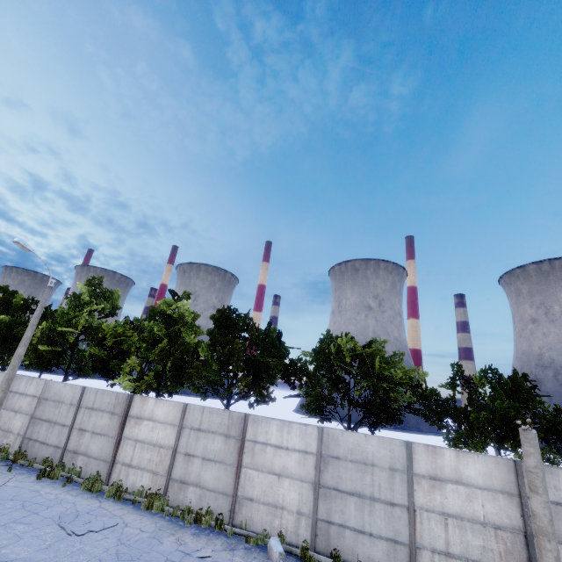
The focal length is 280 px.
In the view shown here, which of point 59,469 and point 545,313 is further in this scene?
point 545,313

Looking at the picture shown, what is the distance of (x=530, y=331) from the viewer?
7069 centimetres

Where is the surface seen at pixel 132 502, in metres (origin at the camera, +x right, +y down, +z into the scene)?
(-5.76, 8.57, 10.87)

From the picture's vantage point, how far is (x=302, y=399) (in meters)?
75.8

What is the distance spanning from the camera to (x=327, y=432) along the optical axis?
10422 millimetres

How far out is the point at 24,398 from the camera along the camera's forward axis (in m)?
15.5

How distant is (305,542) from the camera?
9.37m

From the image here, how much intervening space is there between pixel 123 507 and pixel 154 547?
3.13 metres

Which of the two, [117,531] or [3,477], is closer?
[117,531]

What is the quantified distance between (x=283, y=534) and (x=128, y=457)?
7456mm

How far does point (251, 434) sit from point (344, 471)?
3696 millimetres

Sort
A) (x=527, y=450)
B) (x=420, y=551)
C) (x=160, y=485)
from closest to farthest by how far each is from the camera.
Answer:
(x=527, y=450) < (x=420, y=551) < (x=160, y=485)

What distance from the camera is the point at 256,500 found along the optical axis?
10.2m

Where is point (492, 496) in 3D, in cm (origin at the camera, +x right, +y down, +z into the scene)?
(635, 649, 845)

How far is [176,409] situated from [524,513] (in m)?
12.5

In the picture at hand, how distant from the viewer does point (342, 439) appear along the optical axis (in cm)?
1018

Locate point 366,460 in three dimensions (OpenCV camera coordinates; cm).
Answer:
(296, 622, 973)

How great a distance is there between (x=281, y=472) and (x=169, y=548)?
399 centimetres

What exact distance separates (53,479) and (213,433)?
24.1 ft

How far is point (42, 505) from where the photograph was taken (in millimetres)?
9883

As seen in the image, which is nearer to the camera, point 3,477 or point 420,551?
point 420,551

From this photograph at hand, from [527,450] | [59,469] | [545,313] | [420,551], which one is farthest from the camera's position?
[545,313]

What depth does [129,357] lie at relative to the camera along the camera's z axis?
60.6 ft
